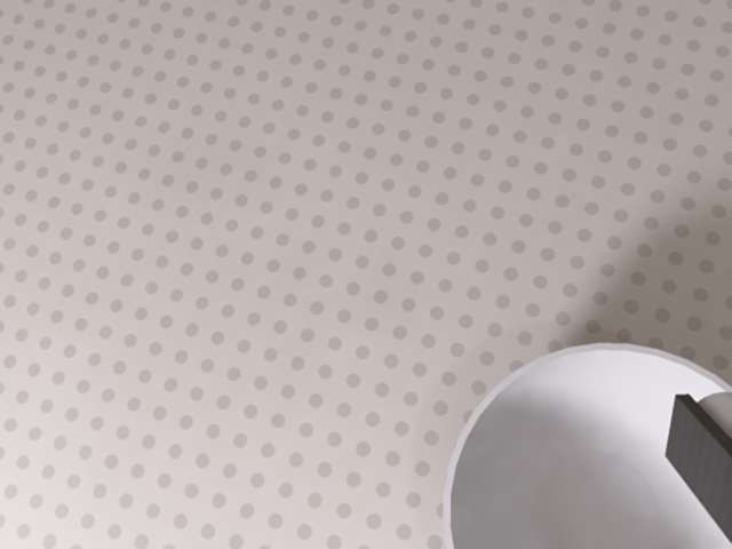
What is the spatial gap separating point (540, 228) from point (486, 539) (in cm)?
16.1

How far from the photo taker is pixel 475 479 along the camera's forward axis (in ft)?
1.054

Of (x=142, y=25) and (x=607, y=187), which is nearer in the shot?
(x=607, y=187)

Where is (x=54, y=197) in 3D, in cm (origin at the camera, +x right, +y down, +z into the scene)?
(-18.4, -4.6, 41.8)

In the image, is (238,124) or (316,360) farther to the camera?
(238,124)

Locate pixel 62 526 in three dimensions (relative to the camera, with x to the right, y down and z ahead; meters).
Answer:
(-0.157, 0.130, 0.365)

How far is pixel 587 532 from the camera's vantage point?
0.332 metres

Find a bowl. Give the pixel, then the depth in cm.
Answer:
(579, 456), 34.1 cm

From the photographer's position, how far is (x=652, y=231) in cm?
37.0

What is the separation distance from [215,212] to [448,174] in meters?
0.134

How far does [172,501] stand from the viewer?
362mm

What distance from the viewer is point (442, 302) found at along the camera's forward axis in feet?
1.225

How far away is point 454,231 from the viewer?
1.257 ft

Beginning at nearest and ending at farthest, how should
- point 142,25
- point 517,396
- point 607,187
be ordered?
1. point 517,396
2. point 607,187
3. point 142,25

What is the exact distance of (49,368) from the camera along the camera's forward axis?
1.277 ft

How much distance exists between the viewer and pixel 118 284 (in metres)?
0.398

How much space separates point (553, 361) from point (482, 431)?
45 millimetres

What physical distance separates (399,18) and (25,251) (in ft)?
0.849
